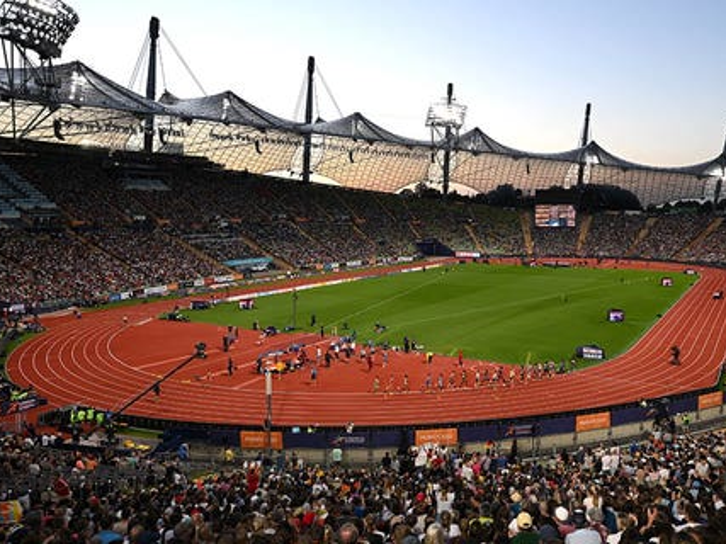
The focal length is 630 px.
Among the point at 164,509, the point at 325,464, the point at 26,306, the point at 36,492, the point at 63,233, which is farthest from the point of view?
the point at 63,233

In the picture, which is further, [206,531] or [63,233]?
[63,233]

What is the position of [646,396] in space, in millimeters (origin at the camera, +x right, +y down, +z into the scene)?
(12271, 5420, 26247)

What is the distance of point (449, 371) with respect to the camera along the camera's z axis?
102 ft

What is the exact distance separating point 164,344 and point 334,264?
40.6 meters

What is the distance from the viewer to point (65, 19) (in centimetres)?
4487

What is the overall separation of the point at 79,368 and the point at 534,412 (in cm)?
2307

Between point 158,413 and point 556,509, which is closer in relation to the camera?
point 556,509

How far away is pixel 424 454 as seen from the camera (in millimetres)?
18600

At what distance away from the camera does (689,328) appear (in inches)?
1555

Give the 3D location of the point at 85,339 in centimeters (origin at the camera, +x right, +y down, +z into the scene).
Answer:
(-1659, 407, 4055)

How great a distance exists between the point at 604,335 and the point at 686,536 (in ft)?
117

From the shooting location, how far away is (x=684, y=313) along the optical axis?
44.7 m

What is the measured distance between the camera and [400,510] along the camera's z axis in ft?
33.7

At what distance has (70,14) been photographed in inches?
1789

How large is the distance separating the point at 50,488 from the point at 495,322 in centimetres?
3319

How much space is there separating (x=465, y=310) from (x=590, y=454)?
1163 inches

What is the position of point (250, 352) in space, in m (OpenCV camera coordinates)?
(-6.15, 4.51, 36.32)

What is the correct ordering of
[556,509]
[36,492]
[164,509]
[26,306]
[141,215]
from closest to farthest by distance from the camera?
[556,509] < [164,509] < [36,492] < [26,306] < [141,215]

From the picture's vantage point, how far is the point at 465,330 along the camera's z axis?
40.7 m

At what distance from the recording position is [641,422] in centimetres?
2293

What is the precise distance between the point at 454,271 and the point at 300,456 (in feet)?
181
